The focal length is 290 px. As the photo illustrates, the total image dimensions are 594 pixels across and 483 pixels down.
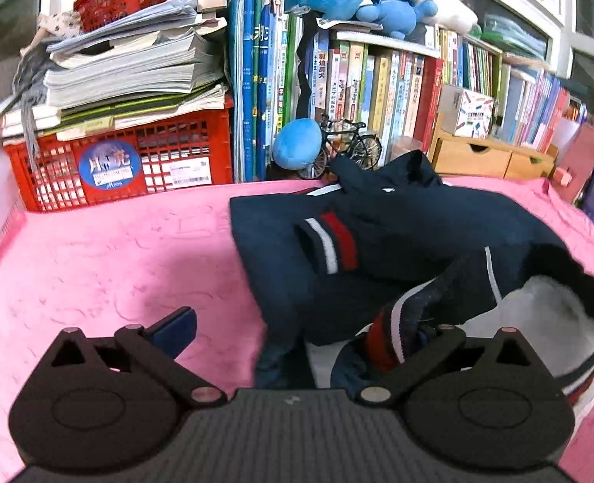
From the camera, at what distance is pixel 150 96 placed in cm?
25.2

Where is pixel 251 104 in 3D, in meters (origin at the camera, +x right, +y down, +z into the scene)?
(-0.061, -0.186, 0.359)

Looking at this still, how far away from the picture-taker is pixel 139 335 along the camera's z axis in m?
0.085

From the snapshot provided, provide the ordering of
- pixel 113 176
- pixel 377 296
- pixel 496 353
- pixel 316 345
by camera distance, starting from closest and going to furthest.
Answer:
pixel 496 353, pixel 316 345, pixel 377 296, pixel 113 176

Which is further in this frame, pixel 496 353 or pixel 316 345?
pixel 316 345

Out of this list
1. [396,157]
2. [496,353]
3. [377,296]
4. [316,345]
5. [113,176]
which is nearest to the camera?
[496,353]

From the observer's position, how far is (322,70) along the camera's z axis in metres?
0.377

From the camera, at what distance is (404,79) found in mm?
416

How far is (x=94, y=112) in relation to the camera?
24.4 cm

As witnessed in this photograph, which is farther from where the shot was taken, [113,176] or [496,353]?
[113,176]

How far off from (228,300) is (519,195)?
608 millimetres

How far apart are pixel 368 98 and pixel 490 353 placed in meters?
0.460

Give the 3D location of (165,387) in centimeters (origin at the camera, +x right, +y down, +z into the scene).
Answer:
(-3.3, 3.7, 6.2)

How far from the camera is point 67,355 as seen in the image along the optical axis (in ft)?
0.215

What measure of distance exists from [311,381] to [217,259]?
156 mm

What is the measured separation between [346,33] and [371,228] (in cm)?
29.7

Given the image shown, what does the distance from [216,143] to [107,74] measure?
0.573 ft

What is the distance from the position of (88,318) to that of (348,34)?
18.83 inches

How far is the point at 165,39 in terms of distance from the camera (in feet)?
0.784

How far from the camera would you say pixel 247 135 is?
1.244ft

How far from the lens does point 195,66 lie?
246 mm

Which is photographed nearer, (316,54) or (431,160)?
(316,54)

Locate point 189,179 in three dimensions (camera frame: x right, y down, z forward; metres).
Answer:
(-0.150, -0.087, 0.380)
